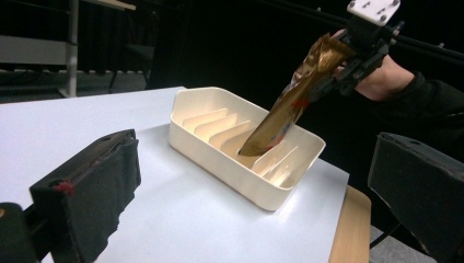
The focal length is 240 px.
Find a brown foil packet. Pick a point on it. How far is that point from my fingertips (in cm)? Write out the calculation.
Where the fingertips would meet: at (252, 147), depth ≈ 11.4 cm
Brown foil packet: at (329, 52), depth ≈ 31.4 cm
Ahead = object depth - fingertip depth = 31.4 - 11.4 = 20.0 cm
Right of the fingertips ≈ 12.0 cm
Down from the fingertips ≈ -11.3 cm
Straight-line distance = √(ahead² + right² + down²) = √(20.0² + 12.0² + (-11.3)²) = 25.9 cm
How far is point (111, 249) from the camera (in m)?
0.221
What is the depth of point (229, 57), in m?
1.349
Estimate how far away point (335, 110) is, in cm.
104.7
